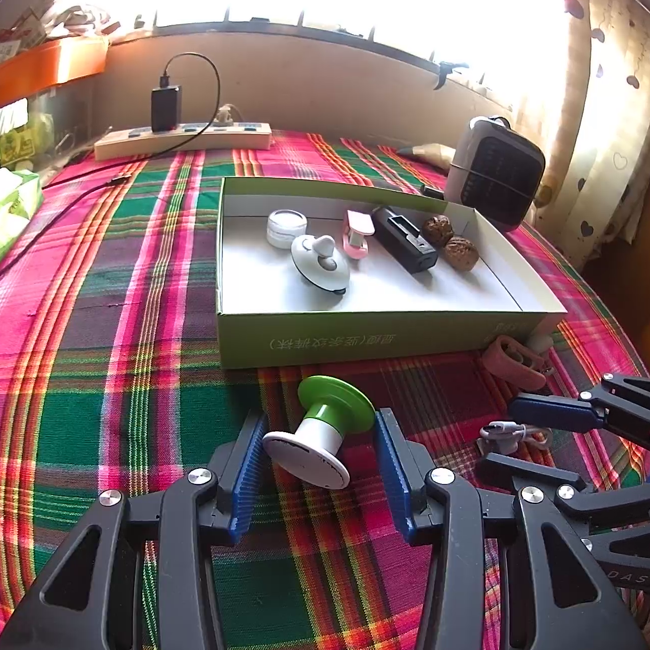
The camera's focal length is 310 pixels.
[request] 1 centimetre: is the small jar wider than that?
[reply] yes
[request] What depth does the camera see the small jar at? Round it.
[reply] 20 centimetres
